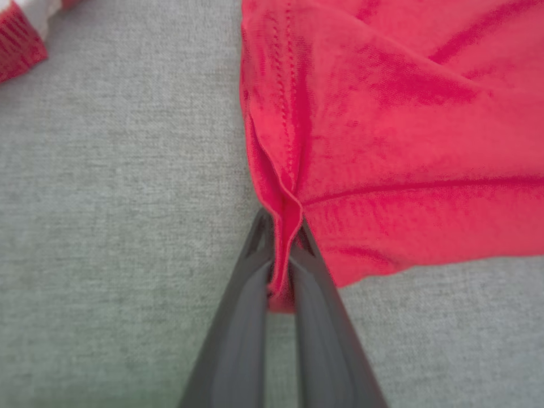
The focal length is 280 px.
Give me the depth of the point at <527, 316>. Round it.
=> 10 cm.
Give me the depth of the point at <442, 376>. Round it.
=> 10 cm.
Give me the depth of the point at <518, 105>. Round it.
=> 12 cm.
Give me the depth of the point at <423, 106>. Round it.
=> 11 cm.
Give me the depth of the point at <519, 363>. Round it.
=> 10 cm.
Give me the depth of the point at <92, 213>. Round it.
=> 10 cm.
